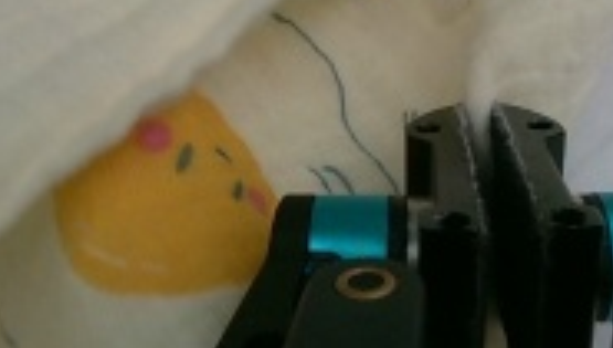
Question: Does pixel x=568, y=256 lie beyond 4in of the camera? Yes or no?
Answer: No.

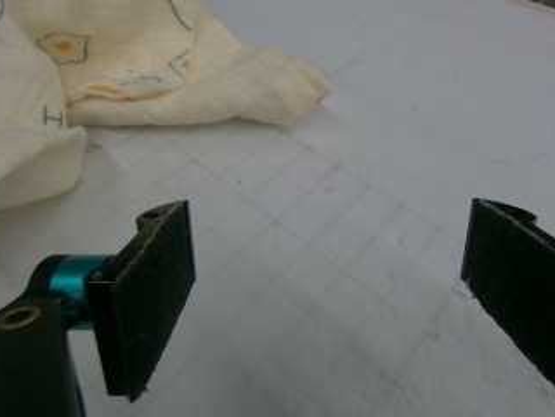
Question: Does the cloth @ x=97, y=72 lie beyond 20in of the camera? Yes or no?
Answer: No.

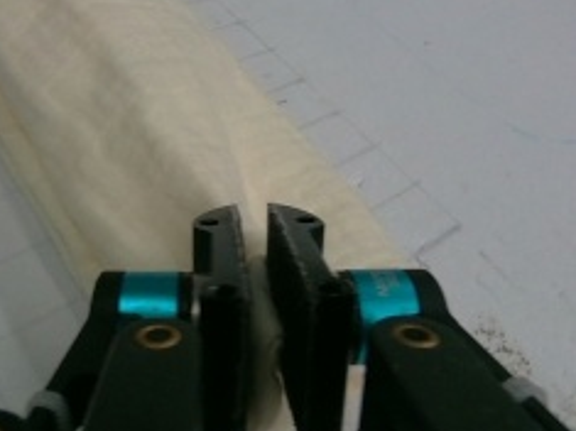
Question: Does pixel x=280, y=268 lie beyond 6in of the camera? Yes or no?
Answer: No.

